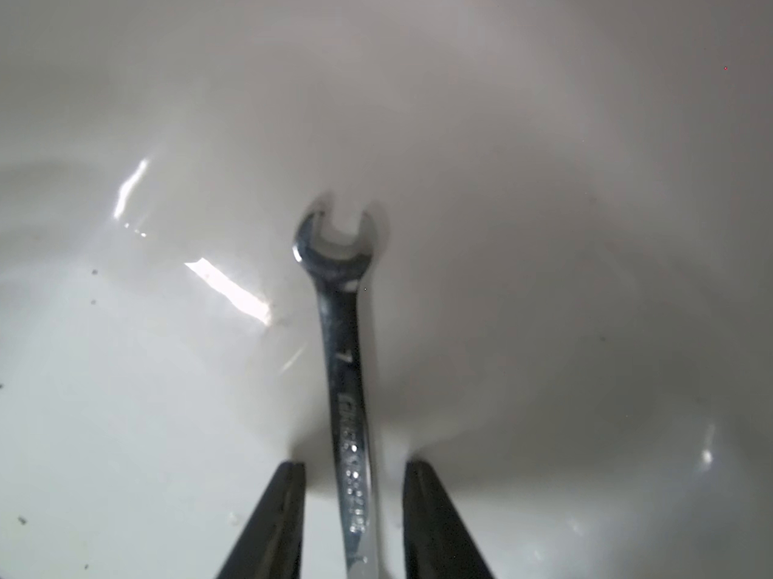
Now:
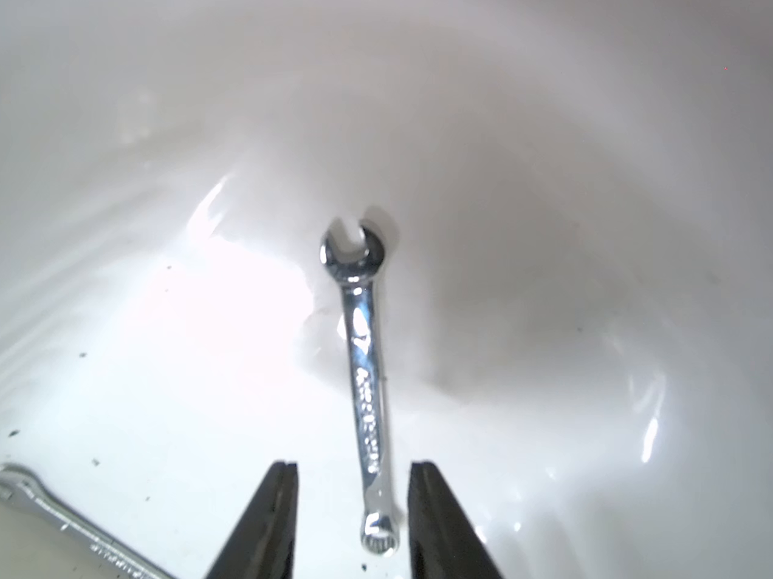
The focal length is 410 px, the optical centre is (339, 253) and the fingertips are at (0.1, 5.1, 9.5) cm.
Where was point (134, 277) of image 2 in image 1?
[50, 285]
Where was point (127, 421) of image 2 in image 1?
[59, 471]
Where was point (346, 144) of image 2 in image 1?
[320, 121]
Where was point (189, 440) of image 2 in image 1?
[133, 493]
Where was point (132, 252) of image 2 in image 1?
[42, 253]
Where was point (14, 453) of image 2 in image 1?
out of view
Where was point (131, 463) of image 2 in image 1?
[64, 520]
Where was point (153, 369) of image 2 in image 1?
[85, 405]
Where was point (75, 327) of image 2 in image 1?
out of view
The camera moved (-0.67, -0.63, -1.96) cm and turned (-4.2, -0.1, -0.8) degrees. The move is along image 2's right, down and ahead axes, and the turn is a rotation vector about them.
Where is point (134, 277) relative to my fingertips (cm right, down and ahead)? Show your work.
Same point in image 1: (50, 285)
Lens distortion: small
Corrected for the turn = (50, 285) rotated by (4.2, 0.1, 0.8) degrees = (52, 251)
Parallax in x = 52 − 134 = -82 px
Pixels from centre = 52 − 339 = -287 px
Depth = (focal length × move right − pixels from centre × move ahead) / parallax = (410 × (-0.67) − (-287) × (-1.96)) / (-82) = (-274.7 − 562.52) / (-82) = -837.22 / (-82) = 10.2 cm
Right of the camera = (x − centre x) × depth / focal length = (134 − 339) × 10.2 / 410 = -5.1 cm
Down from the camera = (y − centre y) × depth / focal length = (277 − 253) × 10.2 / 410 = 0.6 cm
Offset = (right, down, depth) − fingertips = (-5.1, 0.6, 10.2) − (0.1, 5.1, 9.5) = (-5.2, -4.5, 0.7) cm
Between the fingers? no
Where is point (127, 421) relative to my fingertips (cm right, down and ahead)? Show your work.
Same point in image 1: (59, 471)
Lens distortion: small
Corrected for the turn = (59, 471) rotated by (4.2, 0.1, 0.8) degrees = (67, 430)
Parallax in x = 67 − 127 = -60 px
Pixels from centre = 67 − 339 = -272 px
Depth = (focal length × move right − pixels from centre × move ahead) / parallax = (410 × (-0.67) − (-272) × (-1.96)) / (-60) = (-274.7 − 533.12) / (-60) = -807.82 / (-60) = 13.5 cm
Right of the camera ≈ -7.0 cm
Down from the camera ≈ 5.2 cm
Offset = (right, down, depth) − fingertips = (-7.0, 5.2, 13.5) − (0.1, 5.1, 9.5) = (-7.1, 0.1, 4.0) cm
Between the fingers? no
